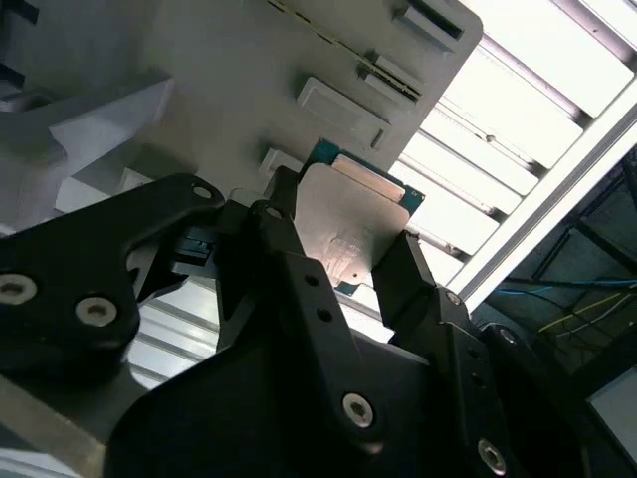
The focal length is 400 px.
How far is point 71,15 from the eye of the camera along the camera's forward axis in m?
0.214

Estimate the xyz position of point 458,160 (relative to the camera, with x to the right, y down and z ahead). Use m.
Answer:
(0.095, -0.051, 0.264)

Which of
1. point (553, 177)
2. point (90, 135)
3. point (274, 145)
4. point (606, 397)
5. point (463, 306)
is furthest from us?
point (606, 397)

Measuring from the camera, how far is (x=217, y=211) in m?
0.106

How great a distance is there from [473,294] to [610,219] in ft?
3.865

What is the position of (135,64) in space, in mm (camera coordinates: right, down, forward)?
(-105, -100, 225)

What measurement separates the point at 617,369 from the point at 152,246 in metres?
1.405

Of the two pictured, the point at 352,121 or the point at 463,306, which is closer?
the point at 463,306

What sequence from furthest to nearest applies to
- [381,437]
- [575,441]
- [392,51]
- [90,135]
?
[392,51]
[90,135]
[575,441]
[381,437]

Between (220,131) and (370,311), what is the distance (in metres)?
0.182

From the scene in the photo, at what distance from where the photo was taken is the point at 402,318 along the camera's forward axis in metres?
0.128

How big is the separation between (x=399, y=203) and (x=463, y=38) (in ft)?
0.387

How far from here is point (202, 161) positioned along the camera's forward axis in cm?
25.3

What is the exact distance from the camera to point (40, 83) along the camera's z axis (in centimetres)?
23.0

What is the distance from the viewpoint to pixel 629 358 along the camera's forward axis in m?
1.118

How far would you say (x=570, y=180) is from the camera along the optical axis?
27.1cm

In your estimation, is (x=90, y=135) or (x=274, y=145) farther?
(x=274, y=145)

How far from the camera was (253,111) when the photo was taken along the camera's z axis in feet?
0.783

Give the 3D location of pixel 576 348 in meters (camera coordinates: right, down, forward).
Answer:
(0.976, 0.417, 1.464)

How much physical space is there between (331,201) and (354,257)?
0.025 metres

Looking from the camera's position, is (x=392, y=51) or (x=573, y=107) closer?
(x=392, y=51)

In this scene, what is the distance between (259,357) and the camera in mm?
73

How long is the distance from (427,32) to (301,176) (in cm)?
12.5
